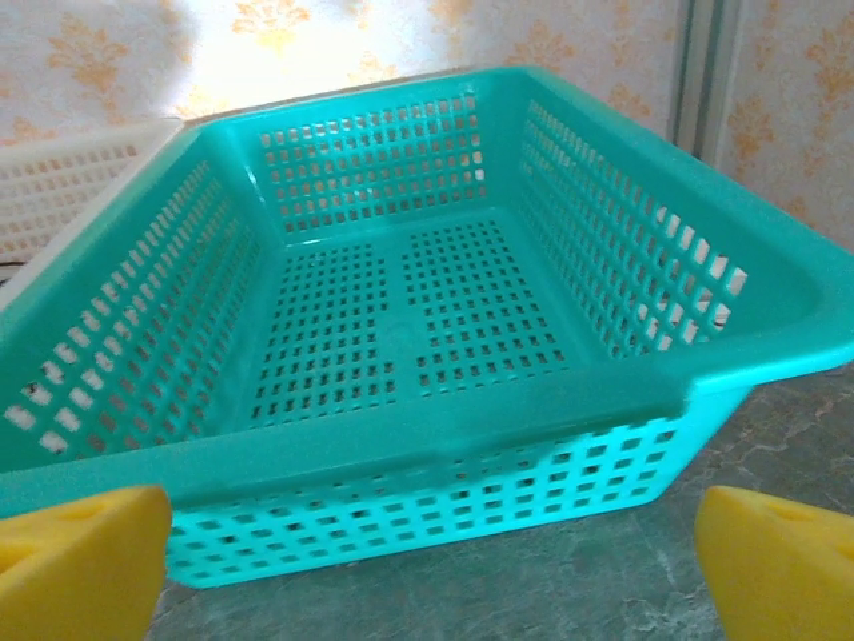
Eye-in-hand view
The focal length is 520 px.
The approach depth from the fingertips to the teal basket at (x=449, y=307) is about 22 centimetres.
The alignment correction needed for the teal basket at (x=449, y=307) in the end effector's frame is 1 centimetre right and 6 centimetres down.
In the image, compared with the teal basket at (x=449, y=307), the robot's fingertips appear lower.
